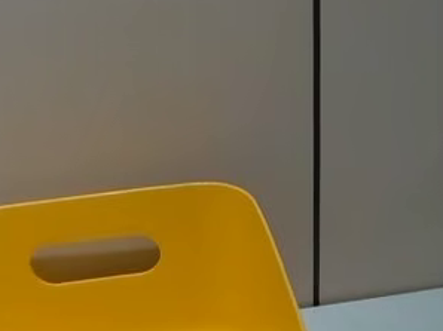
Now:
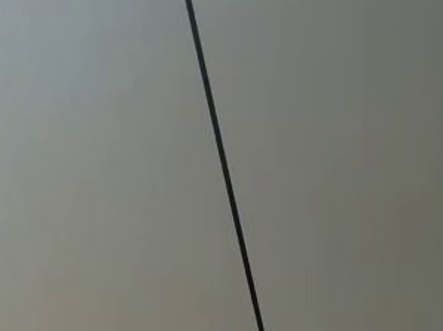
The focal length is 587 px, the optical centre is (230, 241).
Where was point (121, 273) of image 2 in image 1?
out of view
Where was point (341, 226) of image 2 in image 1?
out of view
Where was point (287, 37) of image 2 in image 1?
out of view
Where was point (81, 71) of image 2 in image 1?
out of view
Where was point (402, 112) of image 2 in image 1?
out of view
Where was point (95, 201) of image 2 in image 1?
out of view
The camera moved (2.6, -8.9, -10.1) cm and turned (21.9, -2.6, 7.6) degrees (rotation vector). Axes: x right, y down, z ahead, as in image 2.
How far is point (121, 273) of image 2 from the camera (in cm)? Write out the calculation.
Same point in image 1: out of view, so can't triangulate
Depth by eye ≈ 41.3 cm
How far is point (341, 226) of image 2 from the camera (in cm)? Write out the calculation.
Same point in image 1: out of view, so can't triangulate
Depth by eye ≈ 42.7 cm
